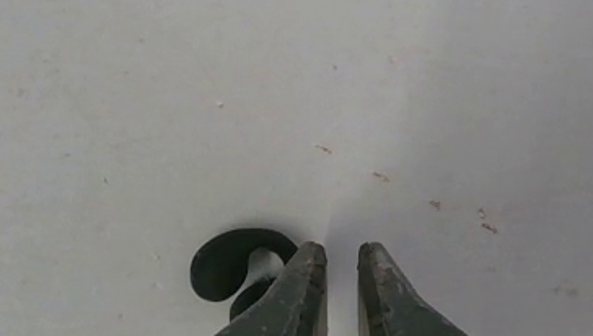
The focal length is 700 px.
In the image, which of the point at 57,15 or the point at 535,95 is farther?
the point at 535,95

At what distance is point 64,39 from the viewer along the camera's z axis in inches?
5.25

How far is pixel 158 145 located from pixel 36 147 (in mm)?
23

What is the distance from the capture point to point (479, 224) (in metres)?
0.17

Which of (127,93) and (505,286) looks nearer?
(127,93)

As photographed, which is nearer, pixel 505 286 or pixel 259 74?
pixel 259 74

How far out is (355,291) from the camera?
0.540ft

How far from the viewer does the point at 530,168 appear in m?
0.16

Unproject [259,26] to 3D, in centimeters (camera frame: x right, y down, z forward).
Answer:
(-0.7, -2.8, 14.0)

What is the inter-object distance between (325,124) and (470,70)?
34 mm

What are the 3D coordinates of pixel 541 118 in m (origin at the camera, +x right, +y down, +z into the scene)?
(0.057, -0.012, 0.159)

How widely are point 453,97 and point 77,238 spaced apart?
0.09 metres

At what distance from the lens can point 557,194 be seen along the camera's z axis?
0.17 meters

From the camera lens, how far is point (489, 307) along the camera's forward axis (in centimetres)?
17.4

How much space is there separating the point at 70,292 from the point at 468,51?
0.10 m

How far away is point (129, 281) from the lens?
0.15 m

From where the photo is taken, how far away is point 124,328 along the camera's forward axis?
15.6 cm

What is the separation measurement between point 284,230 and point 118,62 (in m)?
0.05

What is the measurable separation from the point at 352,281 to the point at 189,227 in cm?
4.0

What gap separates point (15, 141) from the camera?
138mm

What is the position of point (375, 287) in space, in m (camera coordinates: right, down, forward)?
(0.013, 0.019, 0.113)
